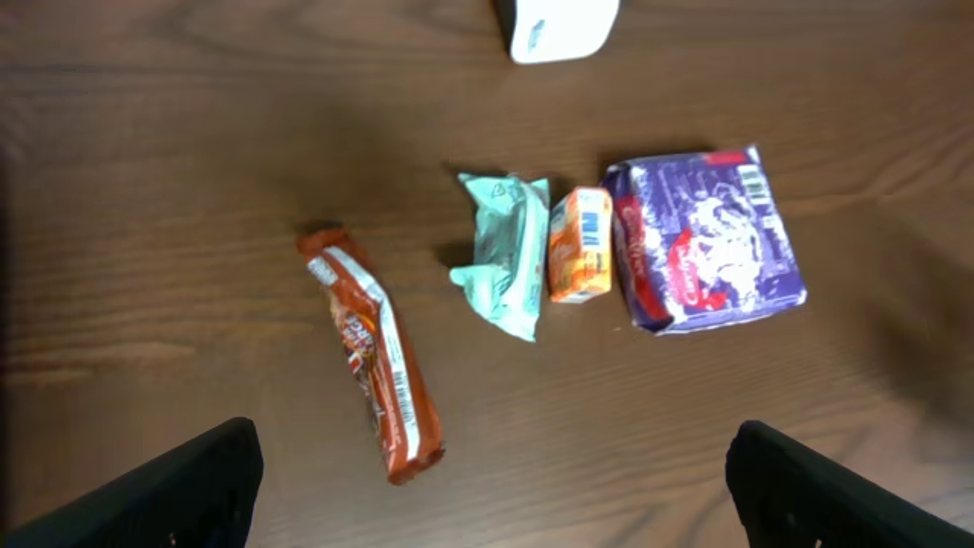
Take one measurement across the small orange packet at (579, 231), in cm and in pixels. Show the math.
True size ≈ 7.9 cm
Edge pixels: (579, 187), (579, 302)
Size in pixels = 302 - 187 = 115 px
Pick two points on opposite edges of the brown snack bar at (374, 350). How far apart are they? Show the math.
True size ≈ 16.6 cm
Edge pixels: (328, 231), (421, 469)
Size in pixels = √((421 - 328)² + (469 - 231)²) = 256 px
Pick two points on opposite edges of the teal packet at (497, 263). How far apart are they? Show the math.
True size ≈ 10.2 cm
Edge pixels: (493, 323), (505, 176)
Size in pixels = √((505 - 493)² + (323 - 176)²) = 147 px
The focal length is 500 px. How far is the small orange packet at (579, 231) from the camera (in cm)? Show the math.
Distance from the camera = focal length × true size / size in pixels = 500 × 7.9 / 115 = 34.3 cm
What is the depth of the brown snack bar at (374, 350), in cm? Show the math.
Distance from the camera = focal length × true size / size in pixels = 500 × 16.6 / 256 = 32.4 cm
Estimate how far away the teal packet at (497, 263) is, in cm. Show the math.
Distance from the camera = focal length × true size / size in pixels = 500 × 10.2 / 147 = 34.7 cm
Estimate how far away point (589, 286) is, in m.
0.328
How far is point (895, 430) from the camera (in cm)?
41.0
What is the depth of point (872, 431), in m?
0.405
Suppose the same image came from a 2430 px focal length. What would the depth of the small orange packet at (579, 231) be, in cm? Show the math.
Distance from the camera = focal length × true size / size in pixels = 2430 × 7.9 / 115 = 166.9 cm
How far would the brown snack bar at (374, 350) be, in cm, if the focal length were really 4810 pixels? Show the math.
Distance from the camera = focal length × true size / size in pixels = 4810 × 16.6 / 256 = 311.9 cm
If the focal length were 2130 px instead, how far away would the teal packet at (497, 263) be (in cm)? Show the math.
Distance from the camera = focal length × true size / size in pixels = 2130 × 10.2 / 147 = 147.8 cm
